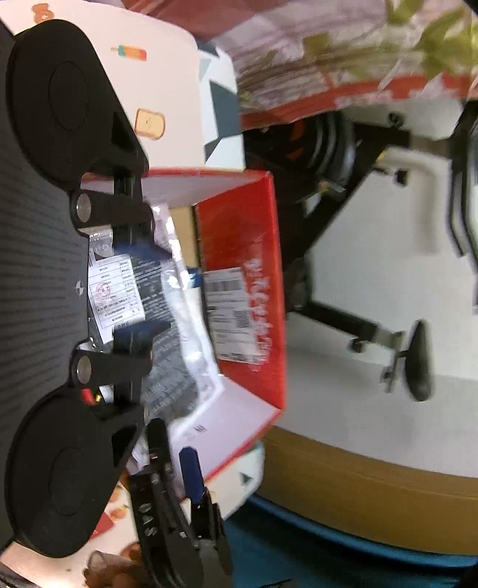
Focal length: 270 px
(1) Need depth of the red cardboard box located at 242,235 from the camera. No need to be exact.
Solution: 0.31 m
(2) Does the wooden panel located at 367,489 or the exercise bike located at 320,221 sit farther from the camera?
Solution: the exercise bike
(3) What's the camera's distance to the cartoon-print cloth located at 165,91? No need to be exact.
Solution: 0.30 m
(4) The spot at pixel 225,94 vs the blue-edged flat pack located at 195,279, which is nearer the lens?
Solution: the blue-edged flat pack located at 195,279
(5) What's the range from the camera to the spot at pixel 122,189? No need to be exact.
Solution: 0.09 m
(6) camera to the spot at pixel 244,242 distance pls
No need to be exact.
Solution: 0.31 m
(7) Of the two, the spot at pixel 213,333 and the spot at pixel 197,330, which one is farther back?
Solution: the spot at pixel 213,333
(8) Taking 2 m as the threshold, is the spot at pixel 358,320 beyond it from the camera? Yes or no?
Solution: no
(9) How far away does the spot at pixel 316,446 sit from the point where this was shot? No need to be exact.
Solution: 0.63 m
